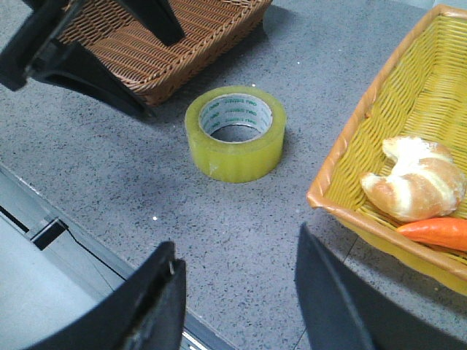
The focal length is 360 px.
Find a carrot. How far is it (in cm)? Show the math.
Pixel: (446, 231)
Edges: (431, 243), (434, 218)
Size in the image = sqrt((434 - 431)^2 + (243 - 218)^2) = 25 px
Actual size: about 2.2 cm
Depth = focal length * actual size / size in the image = 360 * 2.2 / 25 = 31.7 cm
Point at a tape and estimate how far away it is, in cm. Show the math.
Pixel: (229, 162)
Edges: (187, 134), (283, 134)
Size in the image = 283 - 187 = 96 px
Actual size: about 10.2 cm
Depth = focal length * actual size / size in the image = 360 * 10.2 / 96 = 38.2 cm
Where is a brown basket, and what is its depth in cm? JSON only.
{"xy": [144, 68], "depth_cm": 51.4}
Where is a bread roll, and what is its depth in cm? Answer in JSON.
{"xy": [424, 187], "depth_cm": 31.2}
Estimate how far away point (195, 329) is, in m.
0.307
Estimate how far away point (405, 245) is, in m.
0.259
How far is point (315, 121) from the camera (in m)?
0.456
